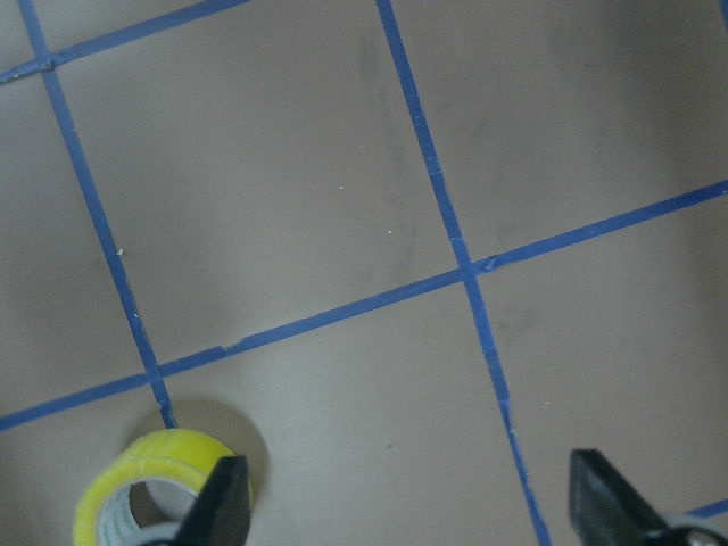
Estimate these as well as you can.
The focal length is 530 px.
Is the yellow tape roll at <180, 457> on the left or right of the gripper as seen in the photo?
left
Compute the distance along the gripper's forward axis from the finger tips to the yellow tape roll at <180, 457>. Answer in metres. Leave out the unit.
0.189
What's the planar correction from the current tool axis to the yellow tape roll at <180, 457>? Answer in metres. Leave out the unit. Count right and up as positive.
-0.138, -0.089
